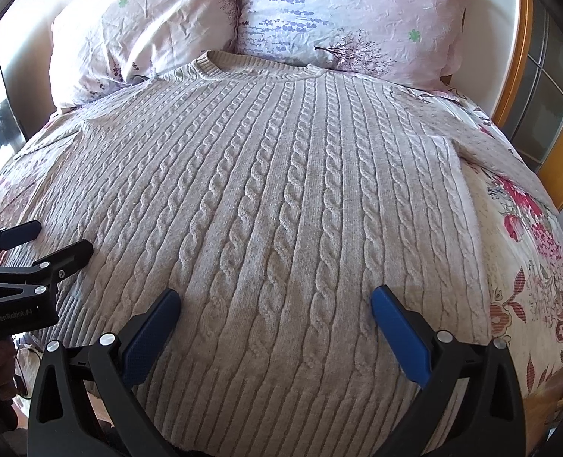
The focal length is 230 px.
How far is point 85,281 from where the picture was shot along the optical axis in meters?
0.102

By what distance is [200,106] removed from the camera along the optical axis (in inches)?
9.08

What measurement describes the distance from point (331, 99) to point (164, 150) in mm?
192

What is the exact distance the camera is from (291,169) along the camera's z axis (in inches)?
6.18

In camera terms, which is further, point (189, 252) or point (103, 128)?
point (103, 128)

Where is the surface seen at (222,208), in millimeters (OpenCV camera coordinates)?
(-36, -12, 136)

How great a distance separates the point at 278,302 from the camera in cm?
10.4

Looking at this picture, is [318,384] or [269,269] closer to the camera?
[318,384]

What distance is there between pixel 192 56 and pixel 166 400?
43.8cm

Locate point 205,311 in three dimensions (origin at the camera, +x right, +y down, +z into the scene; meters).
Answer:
(-0.036, 0.040, 0.101)

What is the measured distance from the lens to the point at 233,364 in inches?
3.46

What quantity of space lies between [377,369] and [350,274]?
51 mm

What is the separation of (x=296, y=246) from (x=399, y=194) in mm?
84

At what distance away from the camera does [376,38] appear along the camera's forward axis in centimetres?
24.5

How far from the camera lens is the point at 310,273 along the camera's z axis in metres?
0.112

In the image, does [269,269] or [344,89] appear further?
[344,89]

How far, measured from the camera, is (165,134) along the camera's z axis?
19.5 cm
